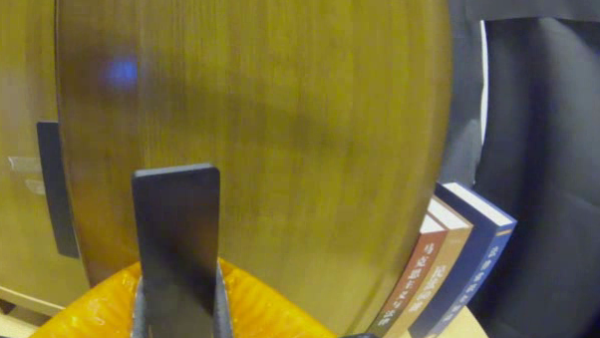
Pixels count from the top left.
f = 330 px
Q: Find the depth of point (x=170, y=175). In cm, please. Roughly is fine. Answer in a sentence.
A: The camera sees point (x=170, y=175) at a depth of 10 cm.
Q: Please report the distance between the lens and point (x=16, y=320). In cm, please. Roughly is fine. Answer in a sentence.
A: Seen from the camera, point (x=16, y=320) lies at a depth of 34 cm.
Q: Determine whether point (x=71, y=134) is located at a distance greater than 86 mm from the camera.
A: yep
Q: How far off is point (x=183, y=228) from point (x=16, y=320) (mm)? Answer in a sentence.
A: The real-world distance between point (x=16, y=320) and point (x=183, y=228) is approximately 569 mm.
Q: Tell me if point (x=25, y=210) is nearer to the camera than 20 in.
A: yep
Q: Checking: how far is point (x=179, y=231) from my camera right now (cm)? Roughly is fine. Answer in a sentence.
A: Point (x=179, y=231) is at a depth of 11 cm.
